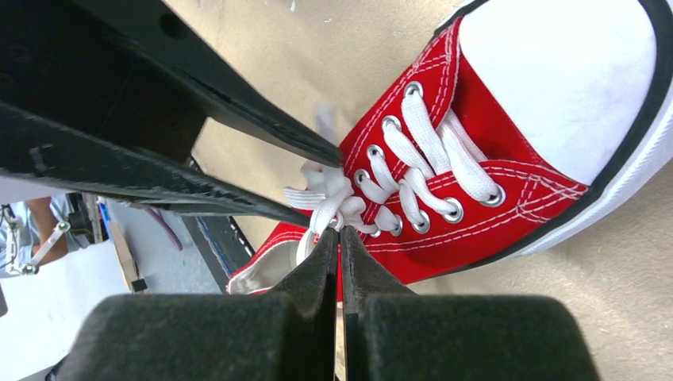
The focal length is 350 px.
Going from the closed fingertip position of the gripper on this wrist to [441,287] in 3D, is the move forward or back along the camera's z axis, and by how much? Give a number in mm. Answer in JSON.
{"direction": "forward", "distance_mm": 45}

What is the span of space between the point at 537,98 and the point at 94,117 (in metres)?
0.15

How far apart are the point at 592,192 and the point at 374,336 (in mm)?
100

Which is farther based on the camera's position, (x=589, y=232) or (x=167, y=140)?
(x=167, y=140)

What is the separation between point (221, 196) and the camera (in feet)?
0.43

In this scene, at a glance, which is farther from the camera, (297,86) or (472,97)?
(297,86)

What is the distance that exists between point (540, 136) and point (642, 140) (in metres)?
0.02

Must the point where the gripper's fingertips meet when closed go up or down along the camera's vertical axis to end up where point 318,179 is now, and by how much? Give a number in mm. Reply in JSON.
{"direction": "up", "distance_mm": 23}

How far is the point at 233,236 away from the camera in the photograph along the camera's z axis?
38.4 cm

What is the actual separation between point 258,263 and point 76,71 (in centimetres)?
13.6

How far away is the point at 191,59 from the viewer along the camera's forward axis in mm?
120

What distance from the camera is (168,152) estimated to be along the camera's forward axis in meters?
0.16

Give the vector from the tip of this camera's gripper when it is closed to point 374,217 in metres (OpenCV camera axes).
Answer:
(0.016, -0.006, 0.011)

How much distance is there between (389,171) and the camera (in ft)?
0.48

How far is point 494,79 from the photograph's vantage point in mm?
106

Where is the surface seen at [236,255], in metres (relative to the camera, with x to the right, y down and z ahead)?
(-0.119, 0.066, 0.386)

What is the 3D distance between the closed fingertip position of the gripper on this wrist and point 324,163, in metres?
0.03

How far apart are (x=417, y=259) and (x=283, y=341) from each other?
12.0 cm

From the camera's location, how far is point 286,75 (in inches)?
9.89

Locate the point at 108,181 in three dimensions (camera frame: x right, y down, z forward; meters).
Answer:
(-0.078, -0.005, 0.113)

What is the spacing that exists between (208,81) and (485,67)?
94 millimetres

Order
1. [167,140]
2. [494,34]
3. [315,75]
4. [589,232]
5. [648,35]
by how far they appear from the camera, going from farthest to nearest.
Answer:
[315,75]
[167,140]
[589,232]
[494,34]
[648,35]

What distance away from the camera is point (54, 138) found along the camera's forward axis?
0.10 meters

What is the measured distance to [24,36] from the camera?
10.3 cm

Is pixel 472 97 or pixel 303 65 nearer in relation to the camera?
pixel 472 97

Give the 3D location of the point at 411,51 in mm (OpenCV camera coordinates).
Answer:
(35, -73, 173)

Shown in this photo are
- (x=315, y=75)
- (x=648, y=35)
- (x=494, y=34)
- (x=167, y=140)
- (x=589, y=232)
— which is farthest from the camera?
(x=315, y=75)
